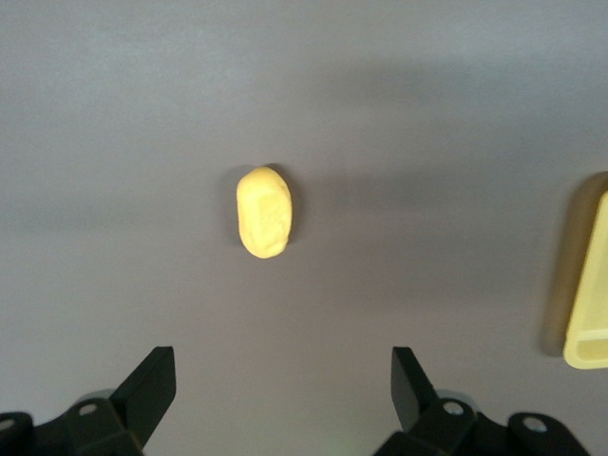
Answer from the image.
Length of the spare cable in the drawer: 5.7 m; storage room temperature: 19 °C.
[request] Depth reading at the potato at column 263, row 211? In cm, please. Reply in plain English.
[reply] 33.8 cm, roughly.
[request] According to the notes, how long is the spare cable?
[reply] 5.7 m
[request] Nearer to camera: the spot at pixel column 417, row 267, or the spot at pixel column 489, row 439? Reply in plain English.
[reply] The spot at pixel column 489, row 439 is nearer the lens.
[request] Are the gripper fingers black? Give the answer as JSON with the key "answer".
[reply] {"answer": "yes"}
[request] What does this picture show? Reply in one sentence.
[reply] A lumpy yellow object lies on a plain grey surface, with part of a pale yellow tray-like item at the right and two black gripper fingers at the bottom.
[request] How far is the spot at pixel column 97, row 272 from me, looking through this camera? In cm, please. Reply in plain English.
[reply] I'd estimate 42.3 cm.
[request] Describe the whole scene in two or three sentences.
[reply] The view looks down on a smooth grey surface with soft shadows across it. A rounded, oblong yellow lump sits near the middle, and a pale yellow container-like object is cut off by the right edge. Two black gripper fingers with visible screws reach in from the bottom corners.
